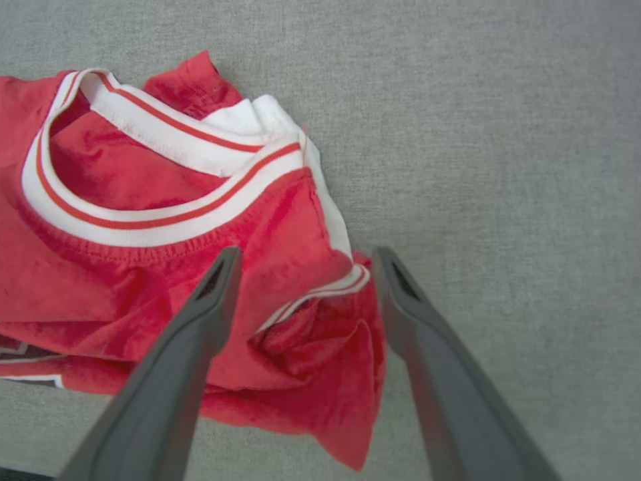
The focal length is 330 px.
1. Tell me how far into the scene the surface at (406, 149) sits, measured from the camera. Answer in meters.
I'd estimate 0.169 m.
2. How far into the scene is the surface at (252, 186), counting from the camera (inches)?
The surface at (252, 186) sits about 5.5 in away.
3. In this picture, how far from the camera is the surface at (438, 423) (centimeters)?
Depth: 6.4 cm.
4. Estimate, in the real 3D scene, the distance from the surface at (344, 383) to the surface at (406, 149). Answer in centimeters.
Around 11.9 cm.
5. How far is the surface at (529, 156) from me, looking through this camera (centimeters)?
The surface at (529, 156) sits about 16.6 cm away.
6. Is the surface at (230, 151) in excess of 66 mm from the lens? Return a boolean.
true
